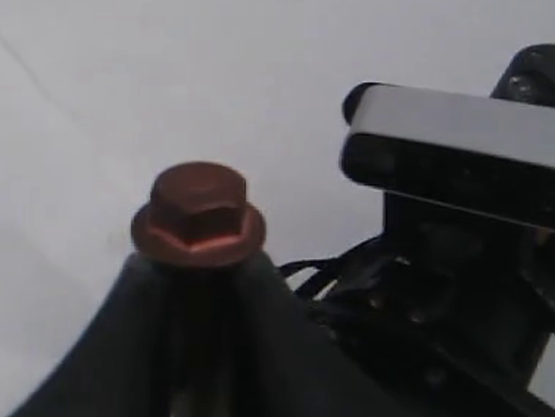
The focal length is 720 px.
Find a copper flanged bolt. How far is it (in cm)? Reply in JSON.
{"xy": [198, 221], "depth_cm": 9.9}
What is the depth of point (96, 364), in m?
0.082
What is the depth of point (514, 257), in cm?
21.3
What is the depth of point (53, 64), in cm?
71.5
